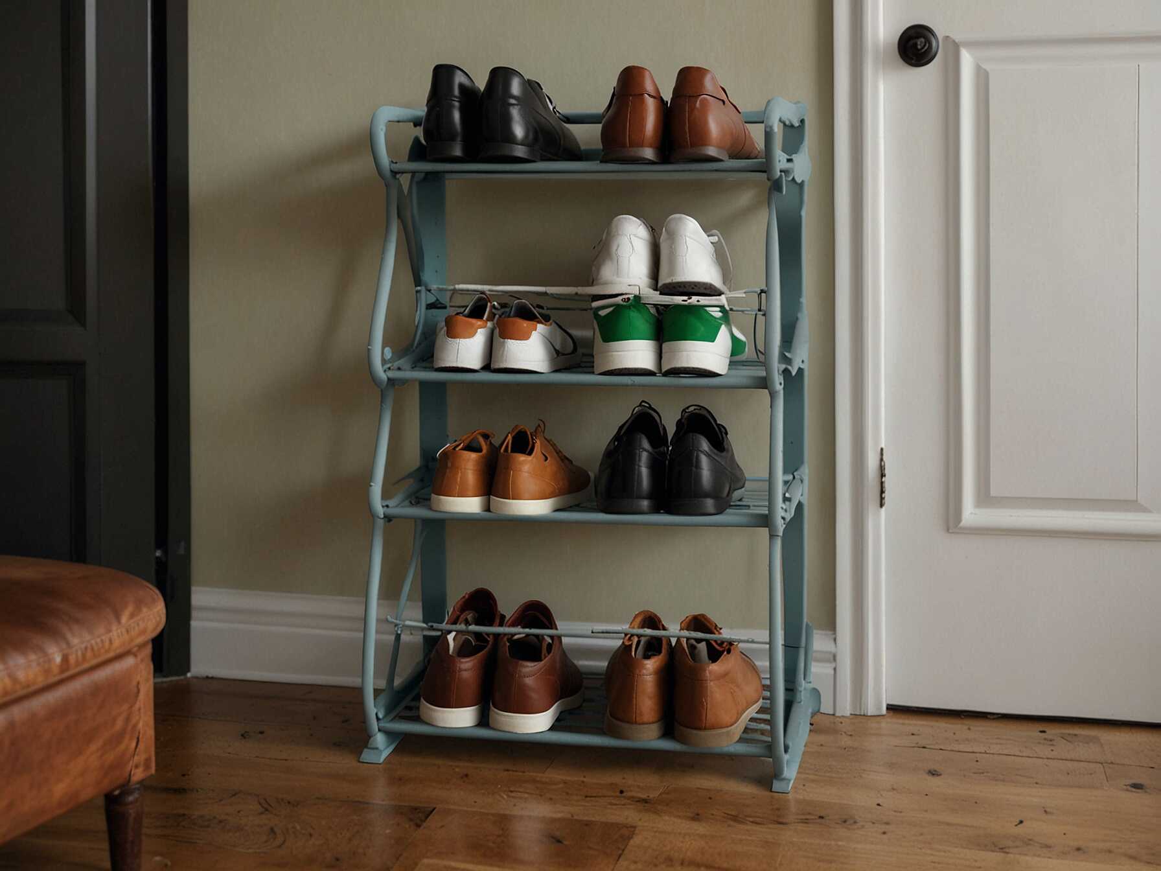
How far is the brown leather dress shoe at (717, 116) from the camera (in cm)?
171.0
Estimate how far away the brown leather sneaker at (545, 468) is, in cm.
181.4
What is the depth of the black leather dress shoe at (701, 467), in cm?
175.0
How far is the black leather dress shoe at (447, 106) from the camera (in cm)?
175.5
